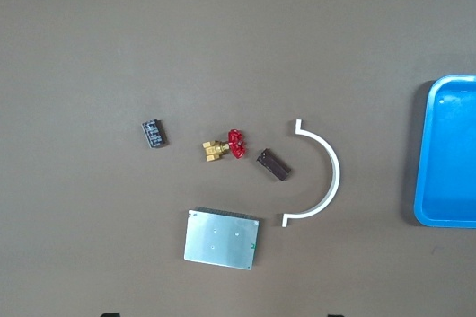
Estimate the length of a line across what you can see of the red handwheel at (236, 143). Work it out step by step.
Real size: about 5.2 cm
Edges: (234, 129), (239, 158)
Apparent size = sqrt((239 - 234)^2 + (158 - 129)^2) = 29 px
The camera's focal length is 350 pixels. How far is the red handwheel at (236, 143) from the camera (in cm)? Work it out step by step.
Depth = focal length * real size / apparent size = 350 * 5.2 / 29 = 62.8 cm
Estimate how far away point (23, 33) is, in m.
0.626
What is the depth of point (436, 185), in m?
0.641
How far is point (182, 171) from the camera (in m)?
0.664
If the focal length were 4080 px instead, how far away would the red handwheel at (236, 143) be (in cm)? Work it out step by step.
Depth = focal length * real size / apparent size = 4080 * 5.2 / 29 = 731.6 cm
